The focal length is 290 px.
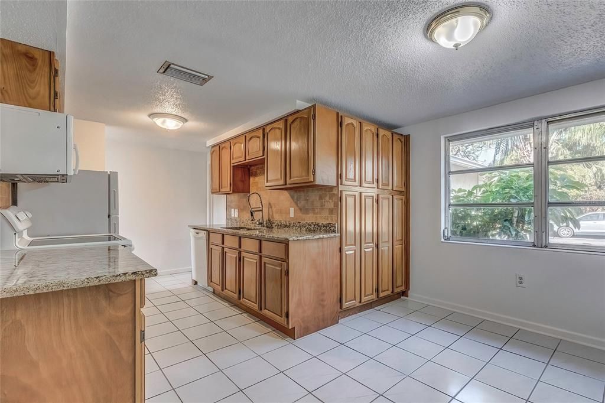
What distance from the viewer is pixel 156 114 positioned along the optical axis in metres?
3.40

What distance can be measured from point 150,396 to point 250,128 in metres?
3.02

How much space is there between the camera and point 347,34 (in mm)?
1872

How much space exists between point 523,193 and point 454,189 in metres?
0.70

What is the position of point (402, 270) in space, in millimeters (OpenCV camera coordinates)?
(1341, 935, 3887)

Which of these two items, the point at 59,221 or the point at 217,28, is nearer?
the point at 217,28

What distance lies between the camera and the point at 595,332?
8.27 feet

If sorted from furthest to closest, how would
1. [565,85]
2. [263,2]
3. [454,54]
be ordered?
[565,85] → [454,54] → [263,2]

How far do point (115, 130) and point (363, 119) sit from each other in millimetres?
3488

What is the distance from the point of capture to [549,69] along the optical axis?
2.35m

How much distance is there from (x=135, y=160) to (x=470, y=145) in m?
5.16

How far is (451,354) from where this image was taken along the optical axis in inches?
93.7

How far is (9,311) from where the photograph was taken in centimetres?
103

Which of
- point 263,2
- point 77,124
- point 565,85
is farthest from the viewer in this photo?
point 77,124

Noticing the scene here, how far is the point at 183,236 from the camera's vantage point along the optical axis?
553cm

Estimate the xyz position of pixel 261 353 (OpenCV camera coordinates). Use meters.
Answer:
(-0.34, 1.26, 2.40)

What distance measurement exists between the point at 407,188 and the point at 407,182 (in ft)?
0.24

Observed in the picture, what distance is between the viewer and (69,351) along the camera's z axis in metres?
1.13

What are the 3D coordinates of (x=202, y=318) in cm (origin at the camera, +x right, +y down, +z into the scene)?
(-110, 128, 317)

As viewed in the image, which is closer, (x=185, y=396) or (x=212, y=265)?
(x=185, y=396)

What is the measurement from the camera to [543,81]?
8.46ft

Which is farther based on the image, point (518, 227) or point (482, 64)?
point (518, 227)

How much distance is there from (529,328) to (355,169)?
2356 mm
